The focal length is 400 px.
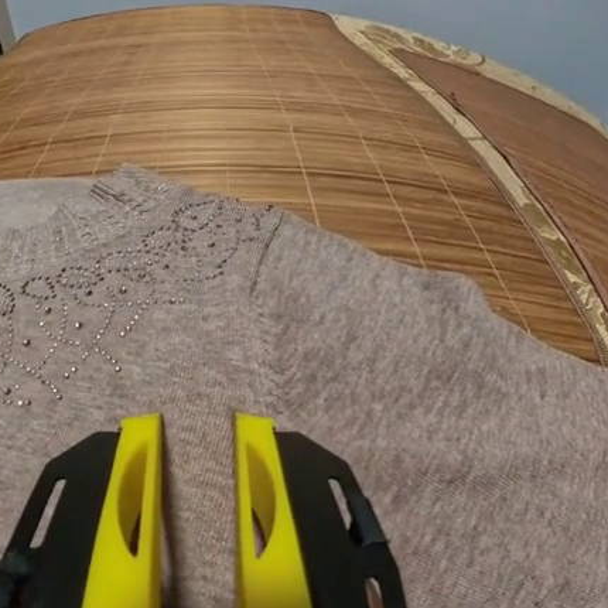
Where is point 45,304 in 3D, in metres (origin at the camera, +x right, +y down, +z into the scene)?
(-0.144, -0.008, 0.197)

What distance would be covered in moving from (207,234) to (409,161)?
0.24 m

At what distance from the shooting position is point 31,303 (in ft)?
0.64

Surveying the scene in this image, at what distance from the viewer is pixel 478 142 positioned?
1.627ft

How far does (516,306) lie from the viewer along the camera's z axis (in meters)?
0.28

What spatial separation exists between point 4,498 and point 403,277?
0.25m

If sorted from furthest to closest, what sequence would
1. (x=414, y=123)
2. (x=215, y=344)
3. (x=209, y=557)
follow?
(x=414, y=123), (x=215, y=344), (x=209, y=557)

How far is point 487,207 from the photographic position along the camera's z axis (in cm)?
36.7

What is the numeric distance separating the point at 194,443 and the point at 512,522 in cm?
15.6

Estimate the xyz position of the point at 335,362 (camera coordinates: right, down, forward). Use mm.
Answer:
(16, 28, 199)

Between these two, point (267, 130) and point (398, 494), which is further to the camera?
point (267, 130)

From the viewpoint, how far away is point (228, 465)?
0.16 m

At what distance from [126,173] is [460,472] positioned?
301 mm

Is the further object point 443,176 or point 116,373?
point 443,176

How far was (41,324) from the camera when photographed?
188mm

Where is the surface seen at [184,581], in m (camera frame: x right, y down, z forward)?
(-0.042, 0.104, 0.119)

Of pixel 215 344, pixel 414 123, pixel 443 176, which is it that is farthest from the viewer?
pixel 414 123

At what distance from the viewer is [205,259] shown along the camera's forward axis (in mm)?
237

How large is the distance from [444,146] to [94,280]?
400mm

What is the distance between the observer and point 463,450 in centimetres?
17.7

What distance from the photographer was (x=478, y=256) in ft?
1.00

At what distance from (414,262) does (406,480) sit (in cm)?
16.0

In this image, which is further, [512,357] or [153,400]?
[512,357]
